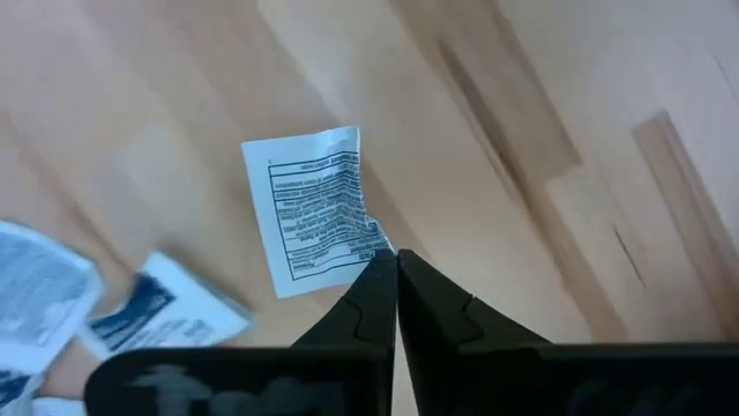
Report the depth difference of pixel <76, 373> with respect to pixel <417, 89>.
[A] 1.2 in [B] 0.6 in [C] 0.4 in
[A]
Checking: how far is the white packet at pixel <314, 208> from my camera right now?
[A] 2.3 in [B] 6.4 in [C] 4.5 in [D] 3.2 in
[C]
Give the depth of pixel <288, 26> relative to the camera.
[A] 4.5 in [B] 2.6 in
[A]
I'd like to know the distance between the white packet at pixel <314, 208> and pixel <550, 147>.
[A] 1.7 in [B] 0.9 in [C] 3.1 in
[C]
